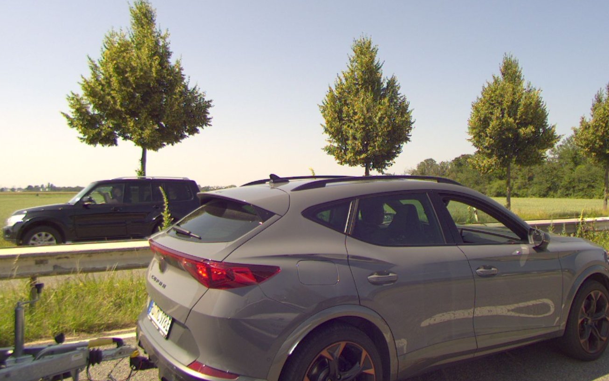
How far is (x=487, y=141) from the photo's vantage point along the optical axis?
3111 centimetres

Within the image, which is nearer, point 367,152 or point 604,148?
point 367,152

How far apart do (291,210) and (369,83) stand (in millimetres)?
23783

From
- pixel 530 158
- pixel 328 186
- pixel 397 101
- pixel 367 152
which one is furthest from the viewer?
pixel 530 158

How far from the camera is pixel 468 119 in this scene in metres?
32.7

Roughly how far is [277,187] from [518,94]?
104 feet

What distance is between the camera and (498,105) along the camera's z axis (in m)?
31.4

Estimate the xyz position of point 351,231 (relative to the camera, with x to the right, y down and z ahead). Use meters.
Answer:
(0.30, 0.25, 2.94)

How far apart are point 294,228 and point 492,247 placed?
5.33 ft

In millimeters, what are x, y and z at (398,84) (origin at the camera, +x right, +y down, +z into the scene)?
(5238, -5724, 25497)

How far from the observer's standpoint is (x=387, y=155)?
25770 millimetres

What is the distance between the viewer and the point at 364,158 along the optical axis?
992 inches

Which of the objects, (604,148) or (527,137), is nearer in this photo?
(527,137)

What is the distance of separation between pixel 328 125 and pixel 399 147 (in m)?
4.19

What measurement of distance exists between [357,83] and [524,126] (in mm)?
12281

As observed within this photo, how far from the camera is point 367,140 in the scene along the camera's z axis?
23.6 metres

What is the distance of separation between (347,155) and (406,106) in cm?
501

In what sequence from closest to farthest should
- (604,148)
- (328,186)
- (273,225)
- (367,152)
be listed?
(273,225)
(328,186)
(367,152)
(604,148)

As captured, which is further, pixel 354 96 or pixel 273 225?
pixel 354 96

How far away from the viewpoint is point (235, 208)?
2.85 m

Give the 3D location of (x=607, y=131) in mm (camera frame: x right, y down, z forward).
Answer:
(24398, -4586, 36541)

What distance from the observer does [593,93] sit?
37.7 m

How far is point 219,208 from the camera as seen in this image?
296cm
